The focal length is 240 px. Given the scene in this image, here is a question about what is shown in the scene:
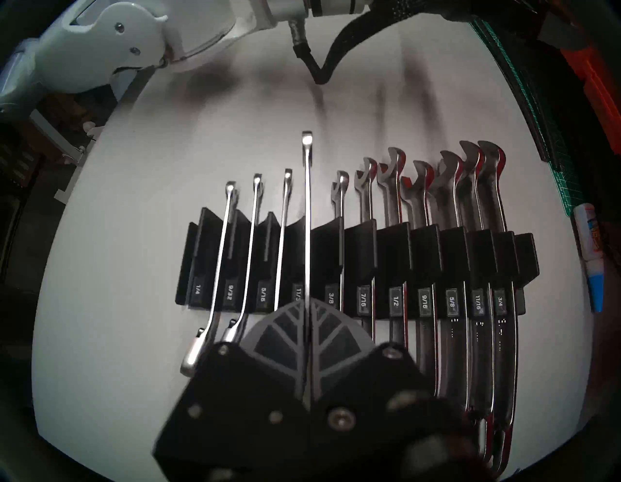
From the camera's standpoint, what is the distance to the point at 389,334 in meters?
0.146

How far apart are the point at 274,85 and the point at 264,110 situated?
0.033 meters

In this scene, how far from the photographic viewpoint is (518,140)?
0.208 m

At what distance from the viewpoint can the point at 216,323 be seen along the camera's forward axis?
141 mm

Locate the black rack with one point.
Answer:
[360,256]

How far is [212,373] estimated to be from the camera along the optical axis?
65 millimetres

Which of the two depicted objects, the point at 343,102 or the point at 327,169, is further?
the point at 343,102

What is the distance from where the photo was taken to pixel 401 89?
0.214 m

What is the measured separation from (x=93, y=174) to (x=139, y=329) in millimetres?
137

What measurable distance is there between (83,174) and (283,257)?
0.637 feet

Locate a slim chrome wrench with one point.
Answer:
(307, 218)

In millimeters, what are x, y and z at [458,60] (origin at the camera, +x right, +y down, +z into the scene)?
(187, -220, 242)

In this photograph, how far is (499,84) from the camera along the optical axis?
236 mm

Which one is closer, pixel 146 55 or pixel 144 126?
pixel 146 55

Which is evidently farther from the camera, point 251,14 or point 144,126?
point 144,126

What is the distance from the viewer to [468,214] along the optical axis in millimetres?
156

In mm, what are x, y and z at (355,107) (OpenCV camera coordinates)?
(44, -118, 202)

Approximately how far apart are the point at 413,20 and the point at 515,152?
0.763ft

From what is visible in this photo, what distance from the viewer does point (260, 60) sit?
0.711ft
